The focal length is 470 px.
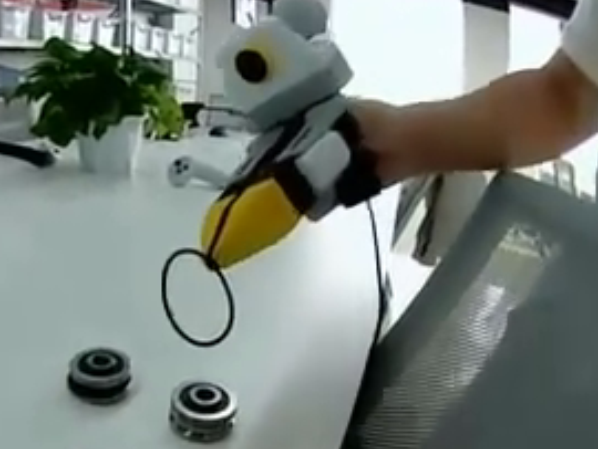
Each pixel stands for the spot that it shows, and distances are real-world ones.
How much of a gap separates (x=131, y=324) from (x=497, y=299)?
0.964 ft

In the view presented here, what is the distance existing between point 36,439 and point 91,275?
24.6cm

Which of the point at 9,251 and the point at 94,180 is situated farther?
the point at 94,180

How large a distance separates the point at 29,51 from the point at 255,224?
11.156 ft

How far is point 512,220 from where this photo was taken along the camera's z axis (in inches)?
13.44

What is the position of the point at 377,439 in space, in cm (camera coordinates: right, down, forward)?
(7.5, 16.8, 35.3)

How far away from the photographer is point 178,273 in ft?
1.59

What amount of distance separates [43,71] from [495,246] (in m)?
0.89

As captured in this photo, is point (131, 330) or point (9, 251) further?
point (9, 251)

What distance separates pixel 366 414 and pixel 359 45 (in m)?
5.73

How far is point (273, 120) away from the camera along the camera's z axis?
30.5 centimetres

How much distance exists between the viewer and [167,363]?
323 millimetres

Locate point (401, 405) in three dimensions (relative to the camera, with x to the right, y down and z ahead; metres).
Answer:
(0.091, 0.138, 0.353)

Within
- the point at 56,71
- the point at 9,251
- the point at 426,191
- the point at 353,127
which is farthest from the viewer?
the point at 426,191

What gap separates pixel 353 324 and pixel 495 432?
22.2cm

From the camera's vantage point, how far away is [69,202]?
697mm

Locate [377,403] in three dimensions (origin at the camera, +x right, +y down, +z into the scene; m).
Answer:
(0.077, 0.150, 0.387)

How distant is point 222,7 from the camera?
18.662ft

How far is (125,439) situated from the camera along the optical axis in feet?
0.79

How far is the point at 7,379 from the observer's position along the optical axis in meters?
0.26

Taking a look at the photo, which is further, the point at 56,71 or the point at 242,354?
the point at 56,71

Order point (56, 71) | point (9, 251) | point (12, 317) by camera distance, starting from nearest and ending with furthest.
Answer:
point (12, 317) → point (9, 251) → point (56, 71)

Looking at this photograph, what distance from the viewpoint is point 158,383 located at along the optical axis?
0.30m
